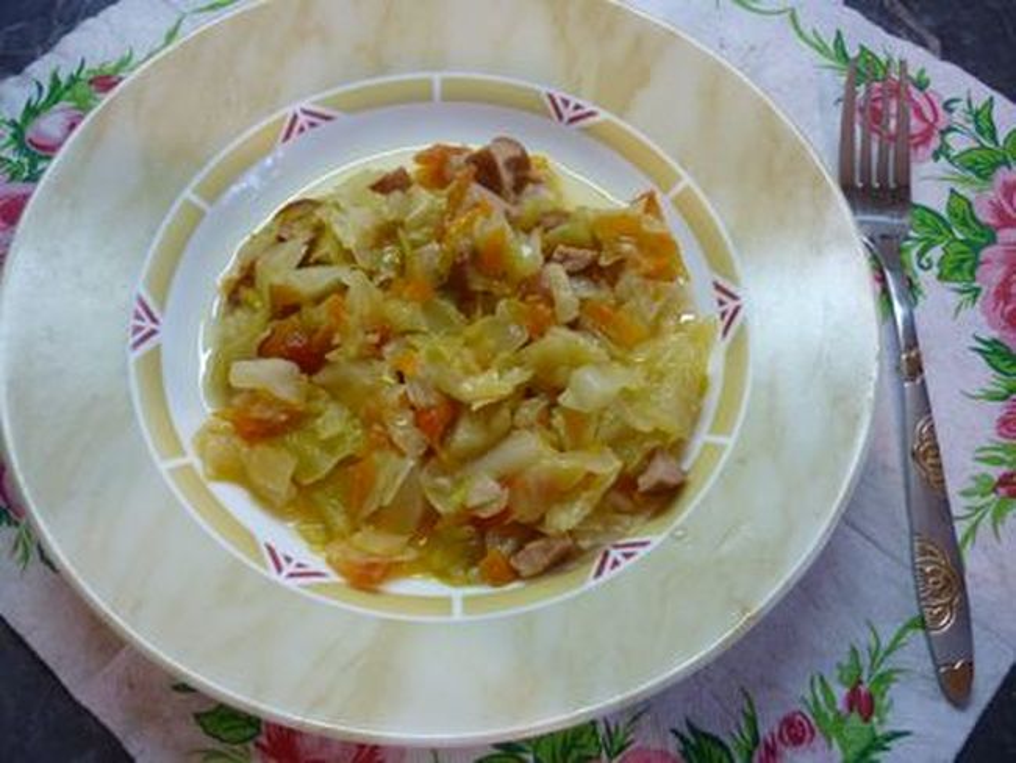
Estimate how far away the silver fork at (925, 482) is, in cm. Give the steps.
Edges: (872, 80), (945, 698)
Actual size ≈ 18.0 cm
Size in pixels = sqrt((945 - 872)^2 + (698 - 80)^2) = 622 px
Focal length ≈ 970 px
Distance from the camera = focal length * actual size / size in pixels = 970 * 18.0 / 622 = 28.1 cm
